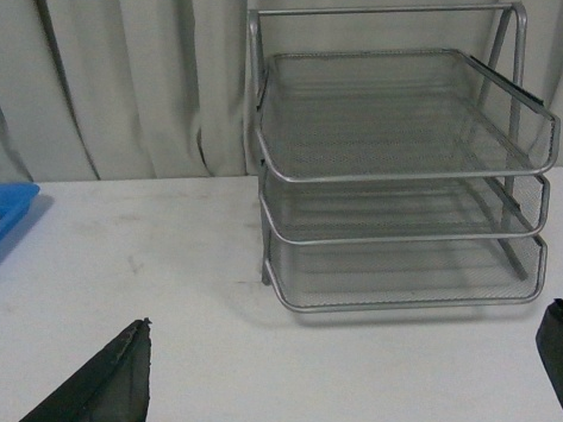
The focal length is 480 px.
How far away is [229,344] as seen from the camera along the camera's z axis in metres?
0.457

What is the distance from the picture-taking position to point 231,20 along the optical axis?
616 millimetres

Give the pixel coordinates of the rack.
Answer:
(404, 174)

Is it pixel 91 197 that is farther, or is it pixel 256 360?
pixel 91 197

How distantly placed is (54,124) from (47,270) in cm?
24.2

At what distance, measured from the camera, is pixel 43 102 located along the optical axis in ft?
2.204

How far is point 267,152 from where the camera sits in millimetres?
394

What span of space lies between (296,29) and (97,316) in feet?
1.503

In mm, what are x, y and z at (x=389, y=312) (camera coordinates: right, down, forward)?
(111, 104, 485)

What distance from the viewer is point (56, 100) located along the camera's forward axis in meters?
0.669

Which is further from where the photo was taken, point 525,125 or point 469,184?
point 469,184

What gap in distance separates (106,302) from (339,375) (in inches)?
10.40

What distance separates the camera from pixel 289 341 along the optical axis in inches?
18.00

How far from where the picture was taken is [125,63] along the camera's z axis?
26.50 inches

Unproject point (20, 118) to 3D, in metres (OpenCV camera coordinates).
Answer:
(-0.378, -0.135, 0.688)

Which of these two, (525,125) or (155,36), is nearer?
(525,125)

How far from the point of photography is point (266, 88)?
1.855 feet

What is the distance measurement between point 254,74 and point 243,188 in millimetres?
221
